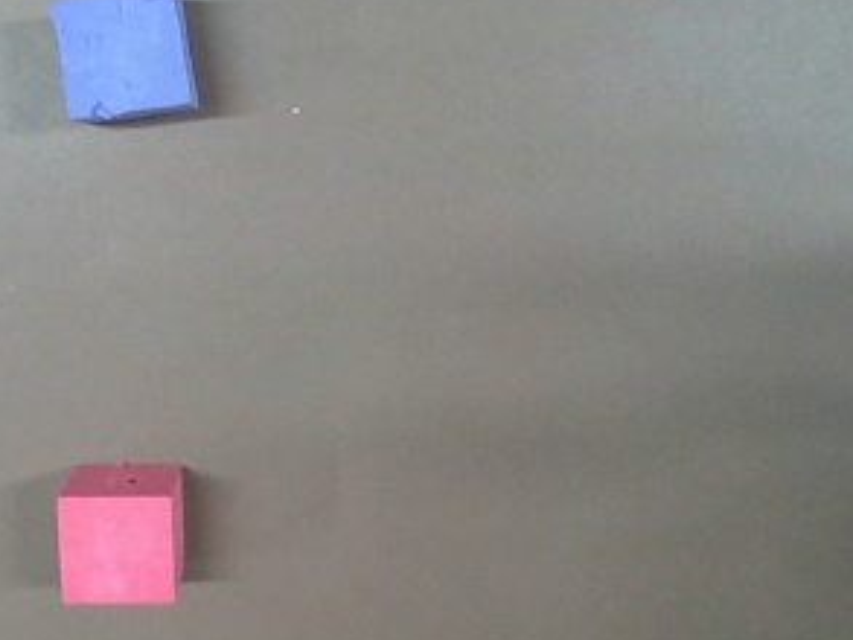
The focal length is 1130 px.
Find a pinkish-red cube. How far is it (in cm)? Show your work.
Pixel: (117, 507)
Edges: (120, 464), (120, 603)
Size in the image = 603 − 464 = 139 px
Physical size ≈ 7.6 cm
Distance = focal length × physical size ÷ size in the image = 1130 × 7.6 ÷ 139 = 61.8 cm
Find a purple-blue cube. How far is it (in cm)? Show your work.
Pixel: (123, 33)
Edges: (63, 63), (187, 43)
Size in the image = √((187 − 63)² + (63 − 43)²) = 126 px
Physical size ≈ 6.1 cm
Distance = focal length × physical size ÷ size in the image = 1130 × 6.1 ÷ 126 = 54.7 cm
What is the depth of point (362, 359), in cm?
62.8
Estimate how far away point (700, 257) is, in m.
0.62
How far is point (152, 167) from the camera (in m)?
0.61
